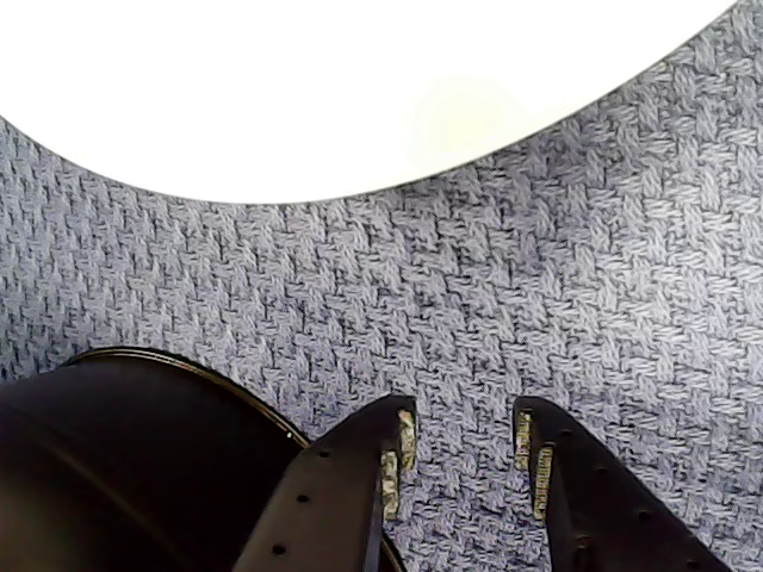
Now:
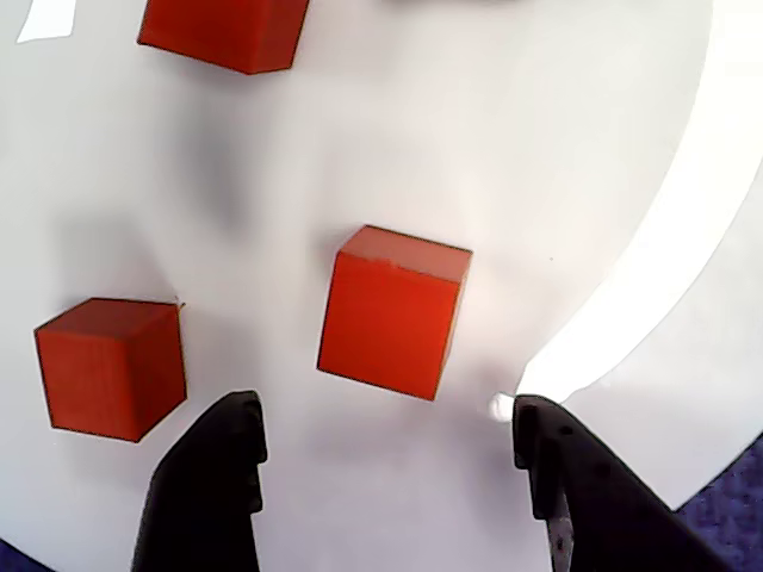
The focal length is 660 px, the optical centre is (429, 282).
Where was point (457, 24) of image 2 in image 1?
out of view
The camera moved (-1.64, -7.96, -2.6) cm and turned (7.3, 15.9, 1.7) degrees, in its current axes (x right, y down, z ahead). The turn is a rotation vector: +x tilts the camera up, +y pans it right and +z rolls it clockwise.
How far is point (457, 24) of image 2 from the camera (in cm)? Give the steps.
Match in image 1: out of view, so can't triangulate
Depth ≈ 11.2 cm
